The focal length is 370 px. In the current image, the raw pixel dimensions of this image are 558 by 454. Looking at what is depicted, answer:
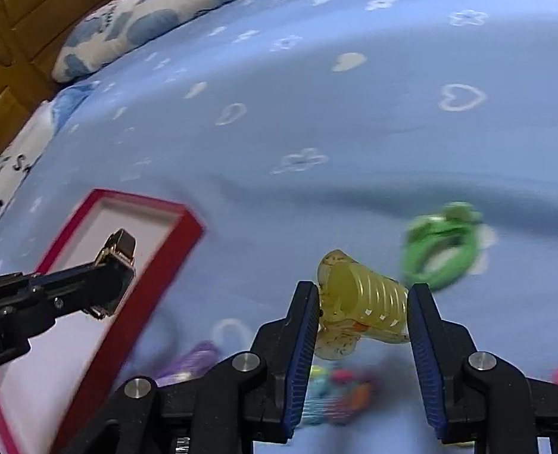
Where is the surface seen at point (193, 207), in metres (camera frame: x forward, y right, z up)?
(0.327, -0.078, 0.017)

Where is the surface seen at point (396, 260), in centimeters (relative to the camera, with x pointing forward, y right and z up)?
(19.7, 6.5, -1.9)

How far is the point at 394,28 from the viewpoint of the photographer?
0.360 m

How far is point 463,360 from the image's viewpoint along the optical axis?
0.070m

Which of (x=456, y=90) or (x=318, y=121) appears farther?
(x=318, y=121)

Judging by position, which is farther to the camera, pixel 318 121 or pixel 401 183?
pixel 318 121

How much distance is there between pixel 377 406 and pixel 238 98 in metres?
0.366

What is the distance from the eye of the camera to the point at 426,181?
0.217m

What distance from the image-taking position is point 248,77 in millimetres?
444

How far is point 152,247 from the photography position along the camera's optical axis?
321 millimetres

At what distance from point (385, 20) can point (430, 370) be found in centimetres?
43.0

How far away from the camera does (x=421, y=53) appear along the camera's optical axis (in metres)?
0.308

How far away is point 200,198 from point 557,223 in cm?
28.0

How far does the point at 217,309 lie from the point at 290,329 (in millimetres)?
161

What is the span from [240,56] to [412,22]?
26.3 centimetres

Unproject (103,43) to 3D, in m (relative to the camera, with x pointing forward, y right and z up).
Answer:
(1.075, -0.658, 0.612)

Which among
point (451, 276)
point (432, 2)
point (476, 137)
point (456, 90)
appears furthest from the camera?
point (432, 2)

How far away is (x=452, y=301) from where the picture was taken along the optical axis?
0.548 ft

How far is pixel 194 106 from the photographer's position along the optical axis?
471mm

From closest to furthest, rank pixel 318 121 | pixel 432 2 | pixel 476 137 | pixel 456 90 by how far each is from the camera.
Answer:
pixel 476 137 < pixel 456 90 < pixel 318 121 < pixel 432 2

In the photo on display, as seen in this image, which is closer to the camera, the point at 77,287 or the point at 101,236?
the point at 77,287

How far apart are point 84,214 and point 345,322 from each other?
39.9cm

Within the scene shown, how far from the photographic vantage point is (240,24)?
0.636 meters
